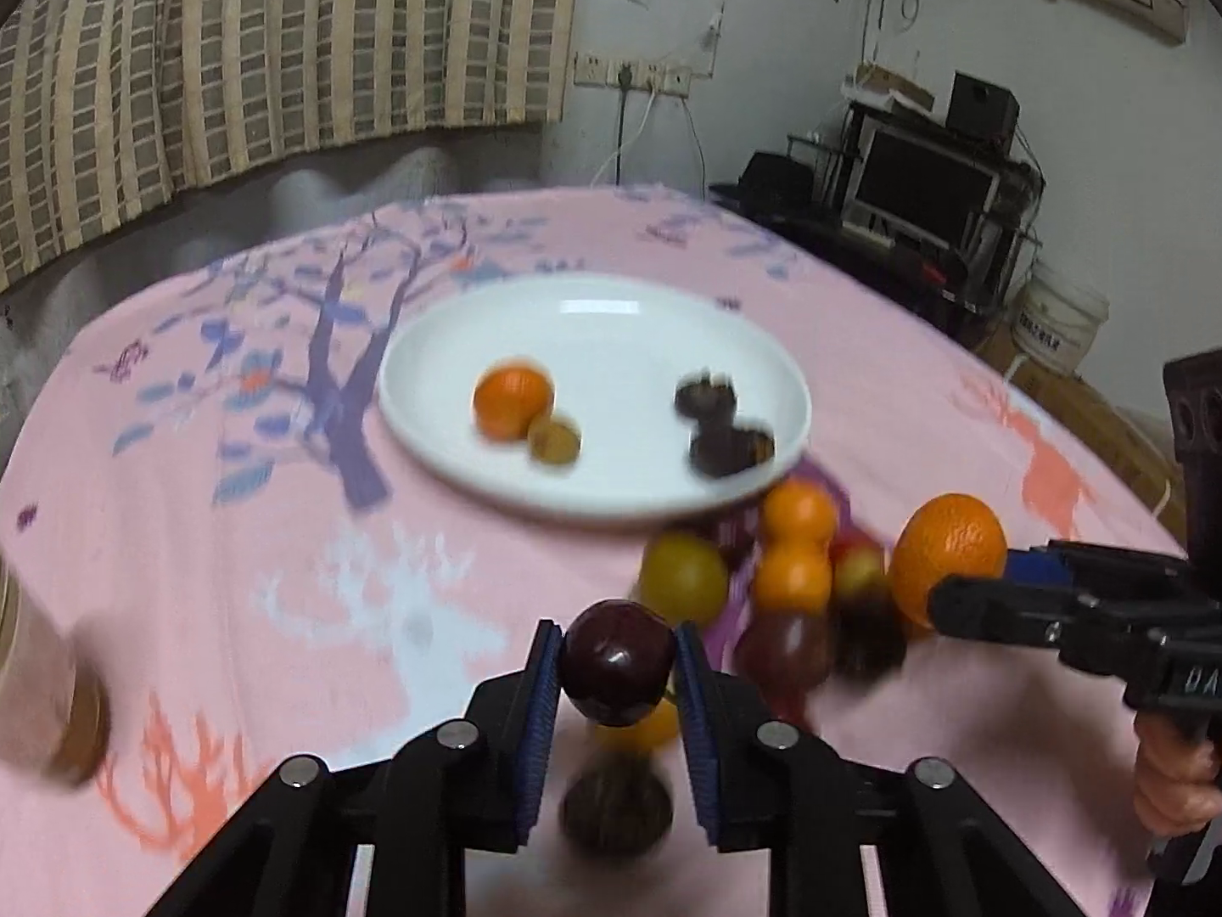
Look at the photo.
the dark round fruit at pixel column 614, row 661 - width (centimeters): 2.4
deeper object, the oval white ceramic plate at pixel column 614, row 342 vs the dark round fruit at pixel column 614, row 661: oval white ceramic plate
